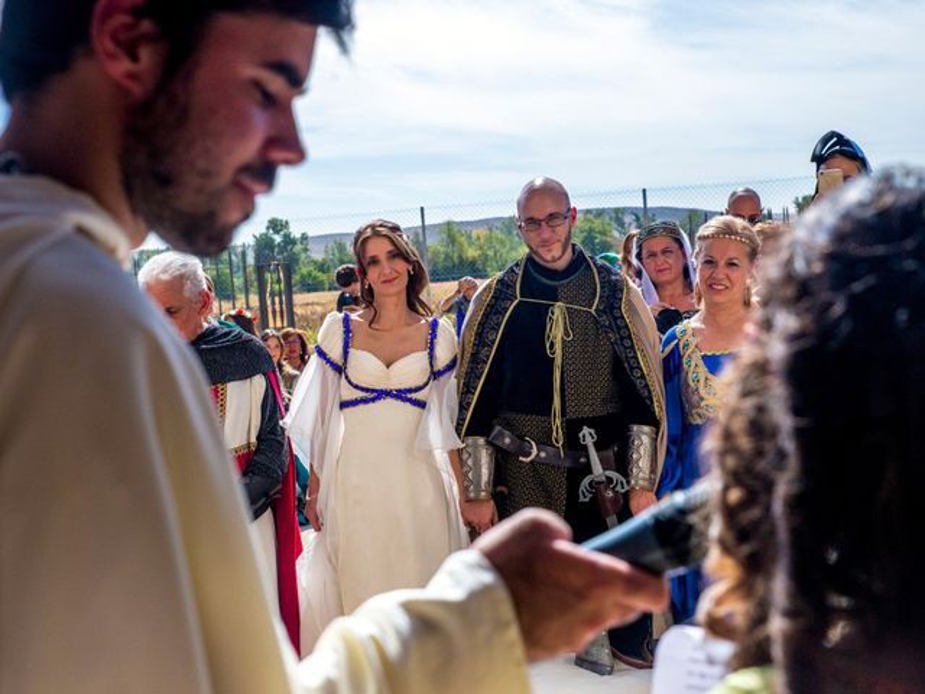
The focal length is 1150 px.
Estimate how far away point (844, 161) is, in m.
5.062
